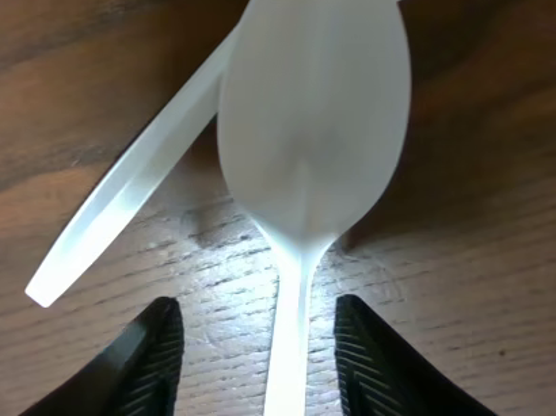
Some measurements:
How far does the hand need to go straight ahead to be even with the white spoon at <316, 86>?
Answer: 0.5 in
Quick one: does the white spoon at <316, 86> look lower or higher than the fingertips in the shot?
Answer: higher
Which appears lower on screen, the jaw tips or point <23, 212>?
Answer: the jaw tips
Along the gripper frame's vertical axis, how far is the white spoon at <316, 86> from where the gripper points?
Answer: 2.0 in up
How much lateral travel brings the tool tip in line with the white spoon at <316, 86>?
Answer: 0.5 in to the right
